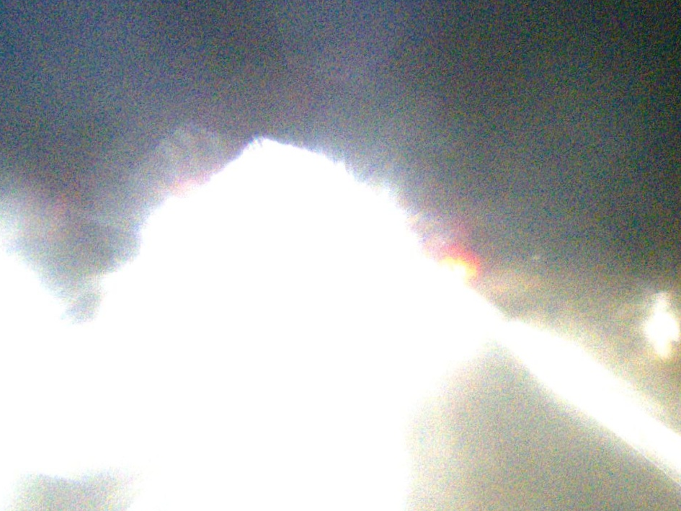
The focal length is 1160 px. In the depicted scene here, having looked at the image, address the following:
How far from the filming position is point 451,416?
1095 centimetres

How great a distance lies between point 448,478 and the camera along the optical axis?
7.71m

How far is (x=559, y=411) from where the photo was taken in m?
11.2

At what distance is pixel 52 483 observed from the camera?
8122 millimetres

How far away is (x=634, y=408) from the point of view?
11026 millimetres

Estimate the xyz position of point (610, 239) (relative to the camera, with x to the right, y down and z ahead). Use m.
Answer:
(7.05, -0.39, 29.96)

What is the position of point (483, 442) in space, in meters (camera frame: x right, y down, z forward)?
(1.15, 1.43, 9.28)

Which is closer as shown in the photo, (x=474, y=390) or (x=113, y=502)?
(x=113, y=502)

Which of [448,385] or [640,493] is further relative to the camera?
[448,385]

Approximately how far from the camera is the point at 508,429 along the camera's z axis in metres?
9.71

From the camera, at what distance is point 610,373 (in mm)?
12902

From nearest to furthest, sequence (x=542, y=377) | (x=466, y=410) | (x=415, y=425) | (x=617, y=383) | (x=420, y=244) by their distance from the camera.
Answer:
(x=415, y=425) → (x=466, y=410) → (x=617, y=383) → (x=542, y=377) → (x=420, y=244)

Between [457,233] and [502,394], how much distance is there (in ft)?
51.1

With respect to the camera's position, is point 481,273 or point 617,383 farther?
point 481,273

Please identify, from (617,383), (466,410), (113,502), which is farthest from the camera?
(617,383)

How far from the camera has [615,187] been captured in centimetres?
4248

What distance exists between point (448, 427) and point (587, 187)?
3393 cm

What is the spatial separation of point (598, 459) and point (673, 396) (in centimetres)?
243

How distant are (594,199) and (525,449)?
34703 mm

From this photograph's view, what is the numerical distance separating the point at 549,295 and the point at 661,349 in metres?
17.1

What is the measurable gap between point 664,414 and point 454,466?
310 cm

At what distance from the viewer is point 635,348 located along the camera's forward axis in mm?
12429

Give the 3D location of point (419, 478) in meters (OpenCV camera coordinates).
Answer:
(0.54, 1.45, 7.89)
